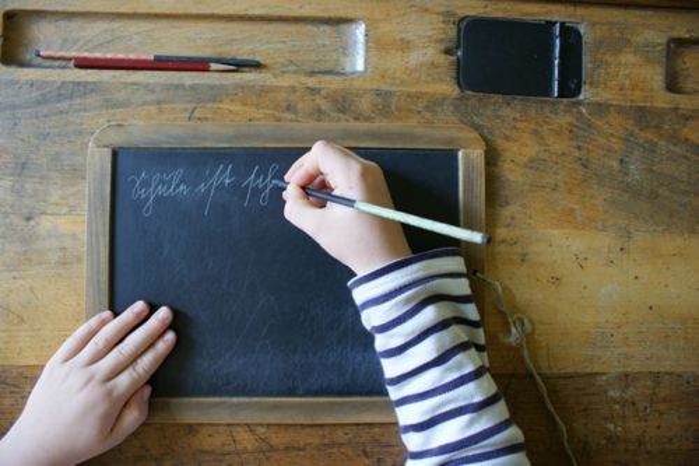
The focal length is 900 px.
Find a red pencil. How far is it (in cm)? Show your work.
Pixel: (148, 65)
Endpoints: (73, 62), (236, 69)
Size in pixels = sqrt((236 - 73)^2 + (69 - 62)^2) = 163 px
True size ≈ 12.6 cm
Depth = focal length * true size / size in pixels = 900 * 12.6 / 163 = 69.6 cm
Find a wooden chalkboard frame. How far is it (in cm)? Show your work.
Pixel: (270, 140)
Endpoints: (85, 288), (483, 182)
Size in pixels = sqrt((483 - 85)^2 + (288 - 182)^2) = 412 px
True size ≈ 31.3 cm
Depth = focal length * true size / size in pixels = 900 * 31.3 / 412 = 68.4 cm
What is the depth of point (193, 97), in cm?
69.3
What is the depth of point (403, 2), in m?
0.704
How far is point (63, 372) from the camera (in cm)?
65.7
